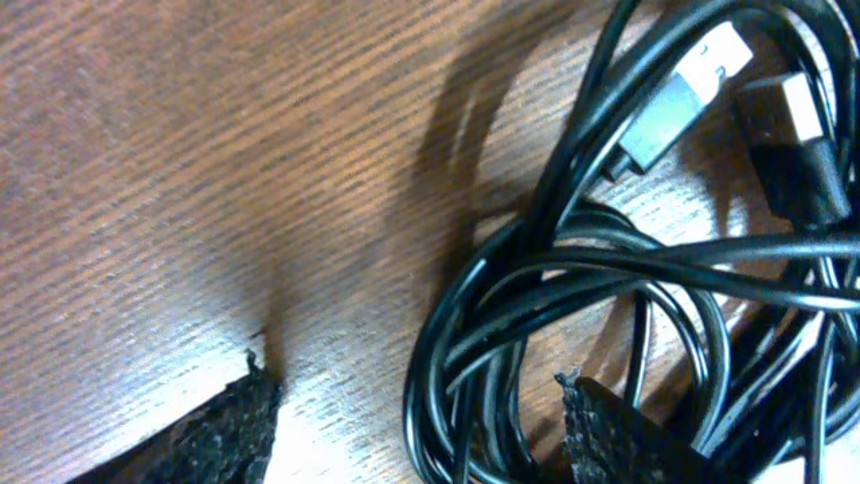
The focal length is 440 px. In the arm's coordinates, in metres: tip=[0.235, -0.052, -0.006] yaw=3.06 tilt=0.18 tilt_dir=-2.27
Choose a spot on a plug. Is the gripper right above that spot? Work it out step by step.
Plug: at (793, 149)
Spot straight below the gripper: (426, 397)
Gap right in the image ≈ 0.068 m
Gap up in the image ≈ 0.054 m
Image right, in the arm's axes = (cos(yaw), sin(yaw)) = (cos(3.06), sin(3.06)) = (-0.997, 0.082)
Image up, in the arm's axes = (-sin(yaw), cos(yaw)) = (-0.082, -0.997)
Move = gap right · image right + gap up · image up = 0.068 · (-0.997, 0.082) + 0.054 · (-0.082, -0.997) = (-0.072, -0.048) m
New position = tip + move = (0.235, -0.052) + (-0.072, -0.048) = (0.163, -0.100) m
Length of the move = √((-0.072)² + (-0.048)²) = 0.087 m
Lined up (within 0.02 m)? 0.087 ≥ 0.02, so no
